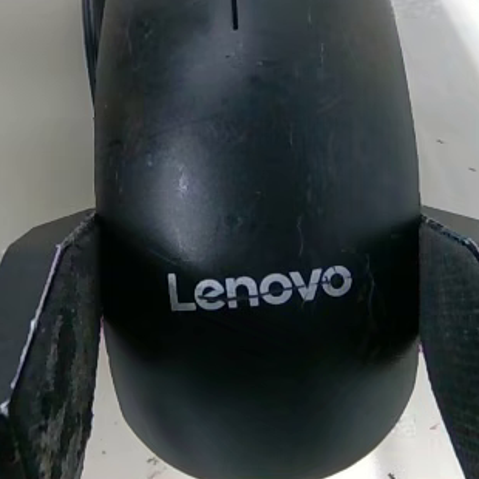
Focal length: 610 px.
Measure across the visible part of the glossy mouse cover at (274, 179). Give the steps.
Real span ≈ 5.0 cm
Edge pixels: (95, 191), (416, 171)
Span in the image = √((416 − 95)² + (191 − 171)²) = 322 px
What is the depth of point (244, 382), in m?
0.082
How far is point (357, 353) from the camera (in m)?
0.084
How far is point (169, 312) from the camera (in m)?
0.085
